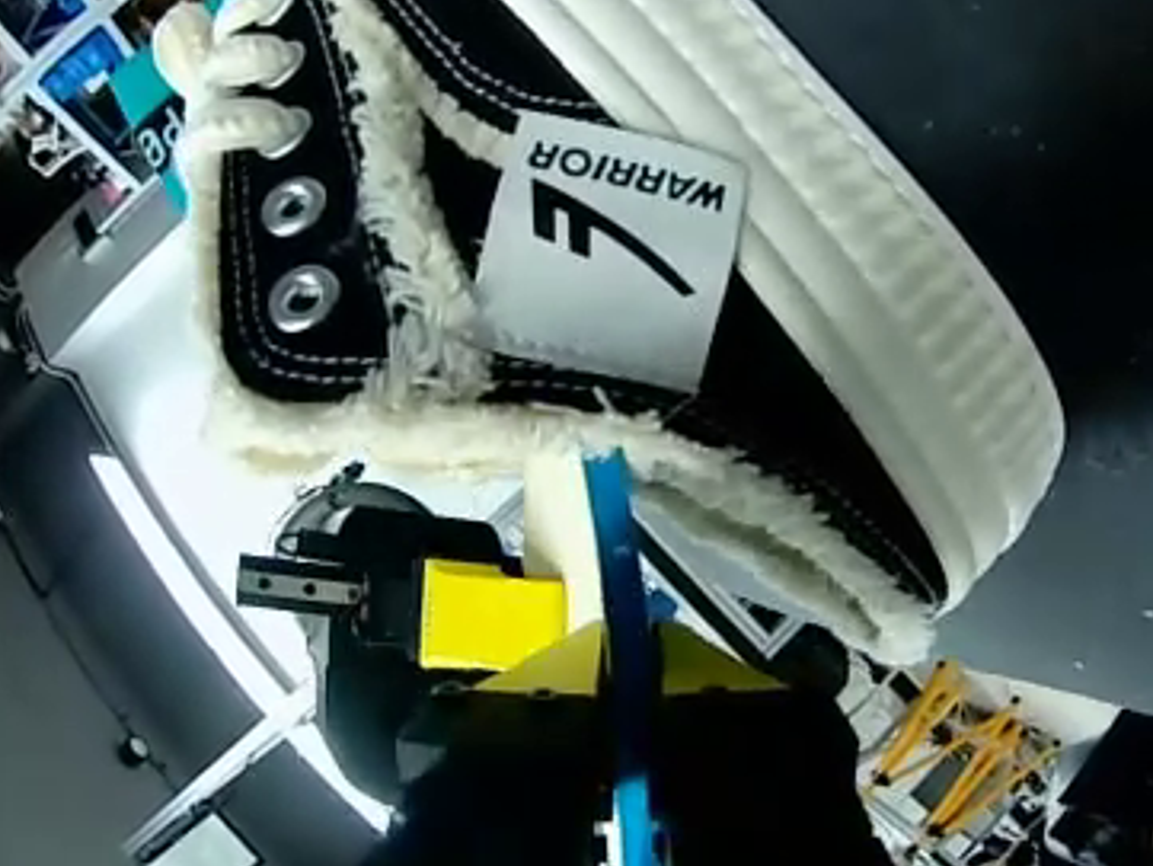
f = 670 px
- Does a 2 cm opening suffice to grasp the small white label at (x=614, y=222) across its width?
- No
